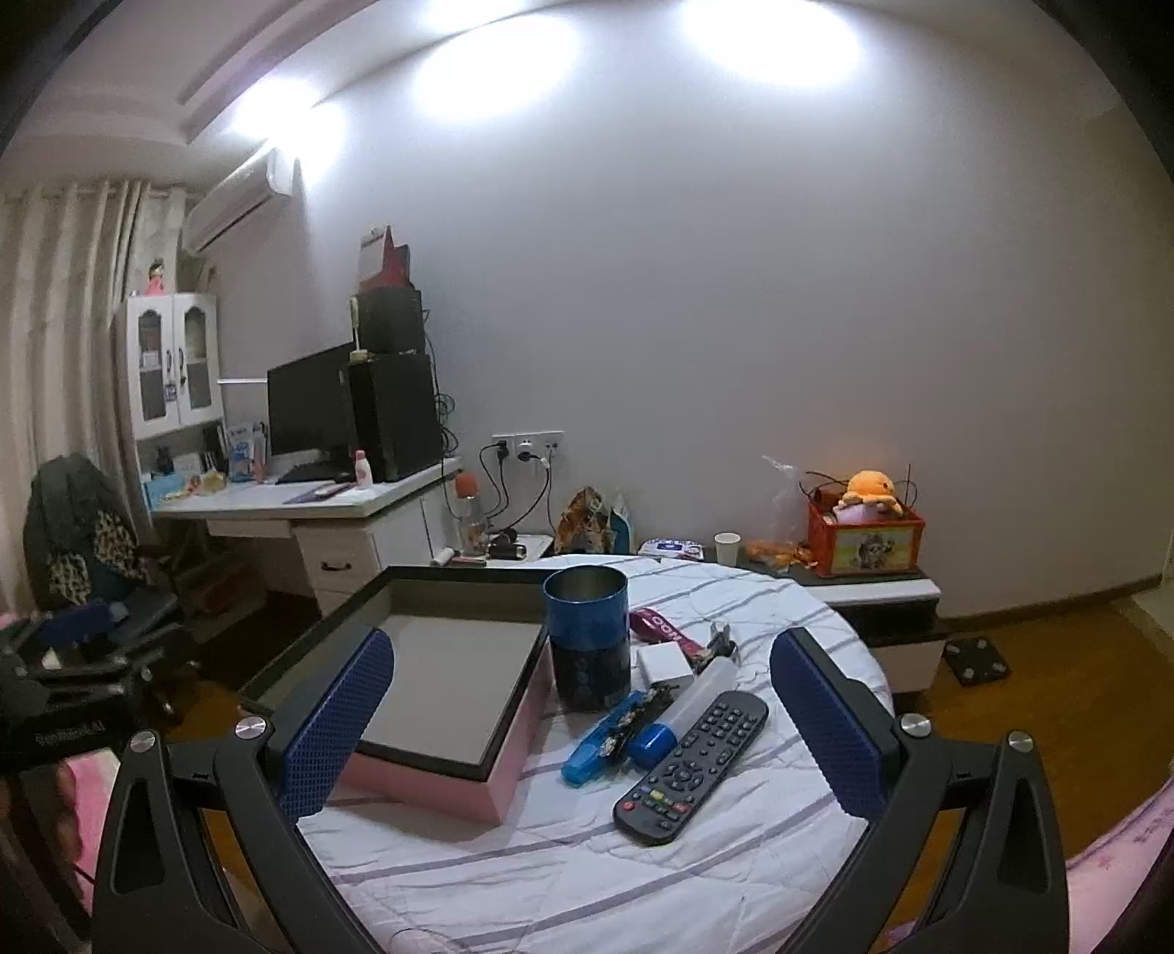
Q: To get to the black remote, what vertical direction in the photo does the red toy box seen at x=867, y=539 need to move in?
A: down
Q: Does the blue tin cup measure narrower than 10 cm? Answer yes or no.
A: yes
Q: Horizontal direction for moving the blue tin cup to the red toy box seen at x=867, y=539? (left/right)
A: right
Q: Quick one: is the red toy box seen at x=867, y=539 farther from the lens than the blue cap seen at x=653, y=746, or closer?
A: farther
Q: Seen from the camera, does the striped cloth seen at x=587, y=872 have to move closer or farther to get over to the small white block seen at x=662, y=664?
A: farther
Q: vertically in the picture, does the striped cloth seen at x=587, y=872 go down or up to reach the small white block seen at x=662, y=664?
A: up
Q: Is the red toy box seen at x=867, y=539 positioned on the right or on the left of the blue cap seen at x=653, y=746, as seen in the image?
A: right
